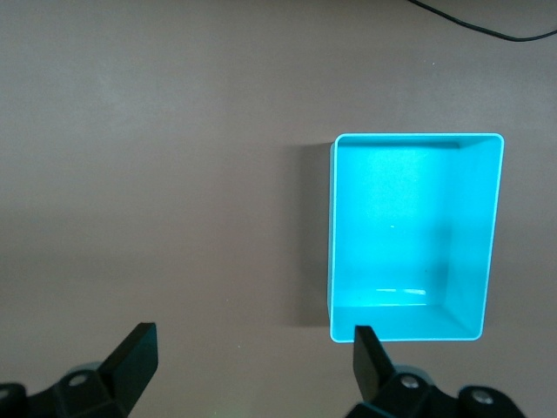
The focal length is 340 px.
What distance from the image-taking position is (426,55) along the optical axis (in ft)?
1.80

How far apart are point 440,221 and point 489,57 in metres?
0.28

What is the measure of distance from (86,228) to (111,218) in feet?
0.17

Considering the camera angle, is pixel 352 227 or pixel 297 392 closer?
pixel 352 227

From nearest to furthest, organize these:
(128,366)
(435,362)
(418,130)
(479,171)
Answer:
(128,366) → (479,171) → (418,130) → (435,362)

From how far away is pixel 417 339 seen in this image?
53.3 centimetres

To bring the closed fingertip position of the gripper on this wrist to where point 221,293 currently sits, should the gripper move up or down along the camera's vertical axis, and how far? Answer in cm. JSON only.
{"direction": "down", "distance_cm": 9.3}

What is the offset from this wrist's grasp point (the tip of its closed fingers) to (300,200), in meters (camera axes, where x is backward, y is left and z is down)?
(-0.427, -0.046, -0.077)

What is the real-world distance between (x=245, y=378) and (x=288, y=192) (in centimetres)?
37.4

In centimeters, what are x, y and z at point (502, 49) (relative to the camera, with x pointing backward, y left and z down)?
(-54.7, -36.4, -26.4)

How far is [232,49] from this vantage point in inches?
21.36

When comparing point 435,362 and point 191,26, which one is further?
point 435,362

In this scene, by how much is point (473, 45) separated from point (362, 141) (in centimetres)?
24.2

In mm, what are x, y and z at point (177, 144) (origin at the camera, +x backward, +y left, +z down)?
(-570, 174, -112)

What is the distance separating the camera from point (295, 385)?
0.66 m

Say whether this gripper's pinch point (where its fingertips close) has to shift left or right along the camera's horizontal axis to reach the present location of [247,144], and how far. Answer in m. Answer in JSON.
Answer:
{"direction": "left", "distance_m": 0.045}

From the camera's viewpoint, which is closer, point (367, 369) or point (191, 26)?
point (367, 369)

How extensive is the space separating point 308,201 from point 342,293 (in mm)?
185

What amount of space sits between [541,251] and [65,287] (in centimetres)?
87.9

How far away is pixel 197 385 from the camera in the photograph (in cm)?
65.7

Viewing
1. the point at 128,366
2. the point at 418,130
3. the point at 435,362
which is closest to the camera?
the point at 128,366

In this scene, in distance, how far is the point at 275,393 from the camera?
0.66 metres

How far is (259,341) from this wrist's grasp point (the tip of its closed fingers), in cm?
51.4

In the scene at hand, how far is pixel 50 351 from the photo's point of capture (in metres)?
0.64

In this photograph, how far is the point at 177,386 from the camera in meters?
0.66

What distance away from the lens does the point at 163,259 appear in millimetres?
608

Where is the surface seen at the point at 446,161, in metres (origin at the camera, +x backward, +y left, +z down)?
(-0.582, -0.287, -0.085)
